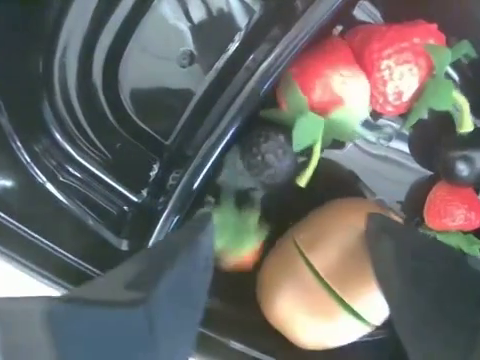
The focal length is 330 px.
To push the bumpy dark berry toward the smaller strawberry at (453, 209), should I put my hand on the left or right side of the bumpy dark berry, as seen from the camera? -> left
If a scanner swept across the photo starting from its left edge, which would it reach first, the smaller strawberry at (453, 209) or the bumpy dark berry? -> the bumpy dark berry
